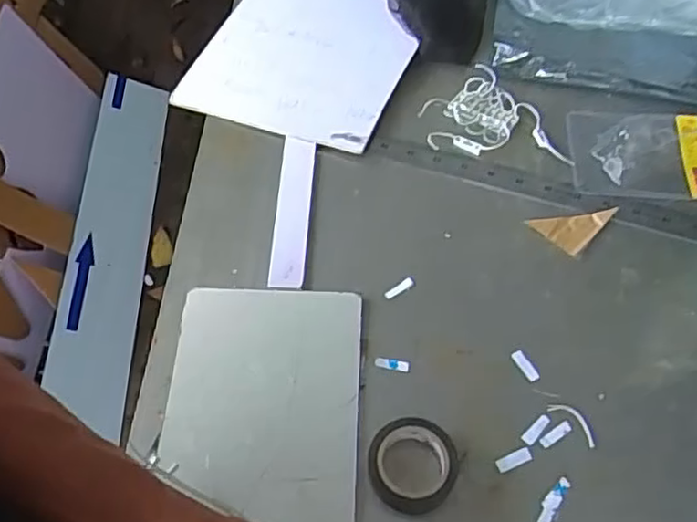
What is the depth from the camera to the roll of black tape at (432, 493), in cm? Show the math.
Opposite edges: (411, 416), (411, 515)
Actual size across the line of sight ≈ 6.7 cm
Size in pixels = 515 - 416 = 99 px
Focal length ≈ 670 px
Distance = focal length * actual size / size in pixels = 670 * 6.7 / 99 = 45.3 cm
